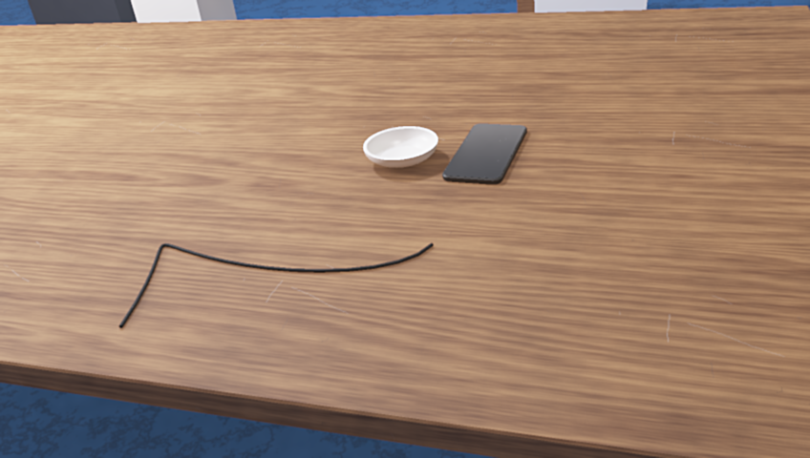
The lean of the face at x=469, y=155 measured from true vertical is 90 deg.
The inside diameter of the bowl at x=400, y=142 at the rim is 88 millimeters.
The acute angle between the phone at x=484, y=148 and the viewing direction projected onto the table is 24 deg.
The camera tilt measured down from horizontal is 31 deg.
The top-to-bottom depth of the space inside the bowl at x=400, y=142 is 19 millimeters.
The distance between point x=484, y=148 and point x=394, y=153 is 117 millimeters.
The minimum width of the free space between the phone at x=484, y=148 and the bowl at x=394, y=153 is 24 millimeters.
